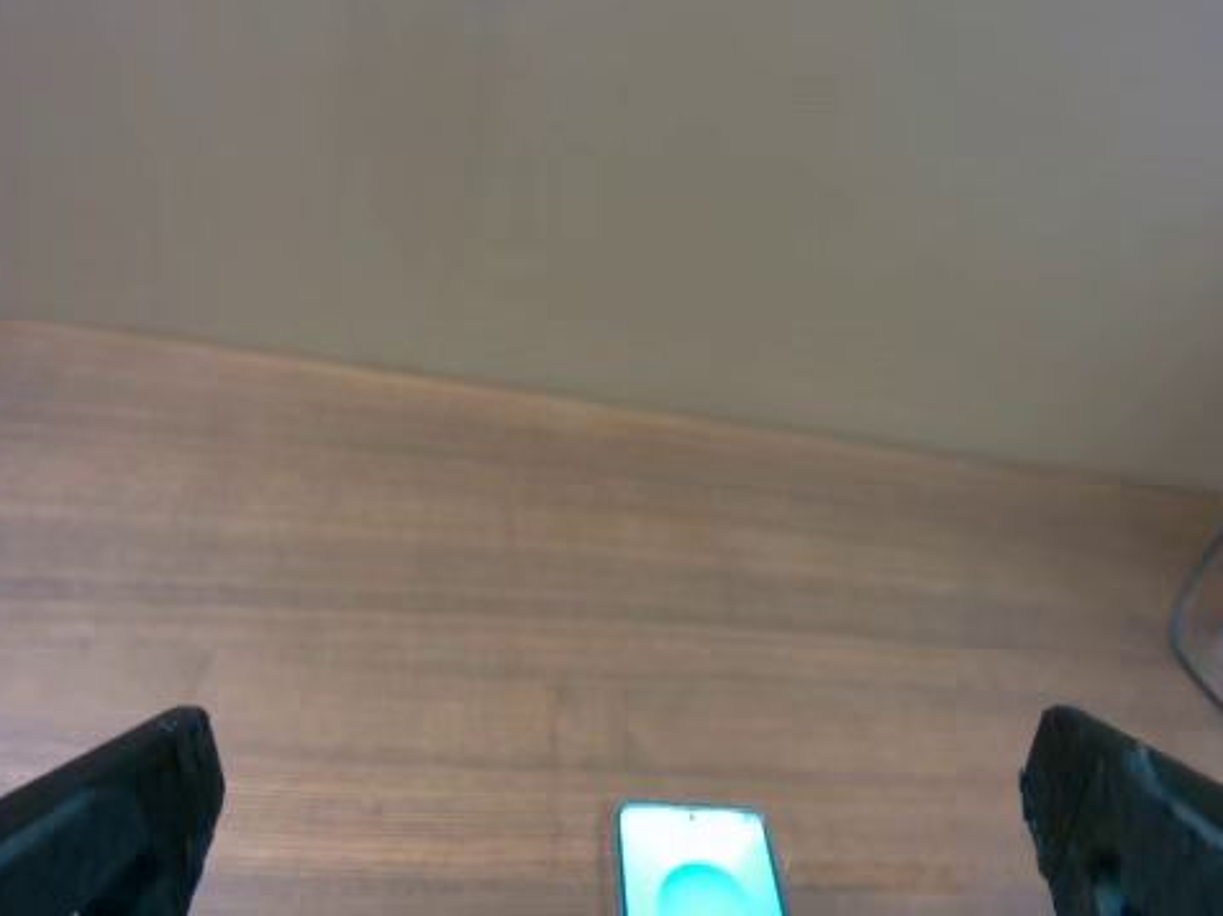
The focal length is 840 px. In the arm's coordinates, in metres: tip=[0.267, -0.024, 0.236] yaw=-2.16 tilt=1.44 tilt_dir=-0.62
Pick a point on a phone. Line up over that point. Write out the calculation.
Phone: pixel (693, 850)
Where the gripper would land: below the picture
Offset right in the picture ≈ 0.089 m
Offset up in the picture ≈ 0.141 m
Picture right, in the arm's axes = (cos(yaw), sin(yaw)) = (cos(-2.16), sin(-2.16)) = (-0.556, -0.831)
Picture up, in the arm's axes = (-sin(yaw), cos(yaw)) = (0.831, -0.556)
Move = offset right * picture right + offset up * picture up = 0.089 * (-0.556, -0.831) + 0.141 * (0.831, -0.556) = (0.068, -0.152) m
New position = tip + move = (0.267, -0.024) + (0.068, -0.152) = (0.335, -0.176) m
Distance to move = sqrt(0.068^2 + (-0.152)^2) = 0.167 m
Lined up to begin with (within 0.02 m)? 0.167 >= 0.02, so no
